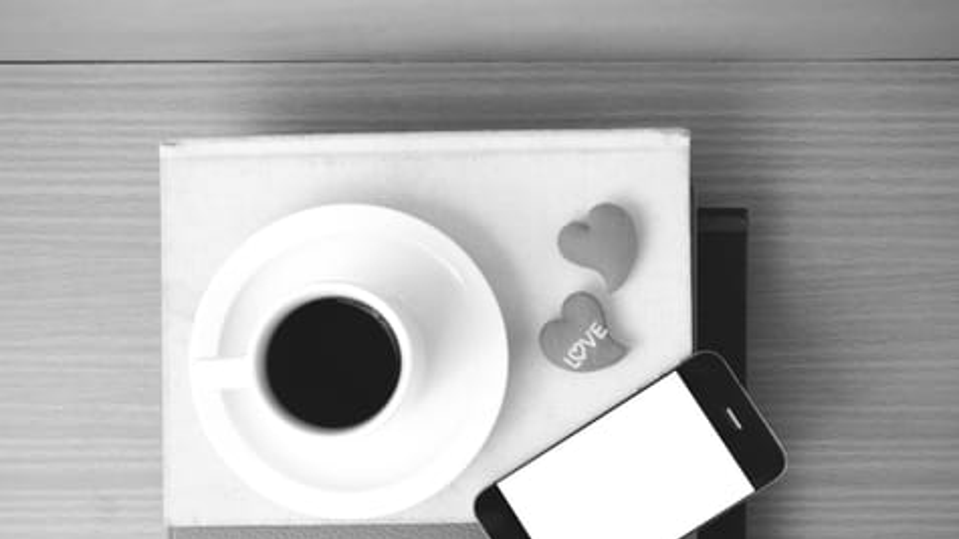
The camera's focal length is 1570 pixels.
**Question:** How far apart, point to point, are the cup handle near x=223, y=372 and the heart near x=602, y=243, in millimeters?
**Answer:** ~158 mm

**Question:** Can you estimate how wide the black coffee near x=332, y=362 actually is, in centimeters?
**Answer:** Somewhere near 5 cm.

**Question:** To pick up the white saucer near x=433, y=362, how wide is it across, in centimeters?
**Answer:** The white saucer near x=433, y=362: about 12 cm.

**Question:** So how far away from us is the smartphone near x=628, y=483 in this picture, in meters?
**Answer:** About 0.66 m from the camera.

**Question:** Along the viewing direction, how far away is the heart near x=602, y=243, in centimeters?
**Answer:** Estimated at 62 cm.

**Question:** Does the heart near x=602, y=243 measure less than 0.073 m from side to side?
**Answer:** yep

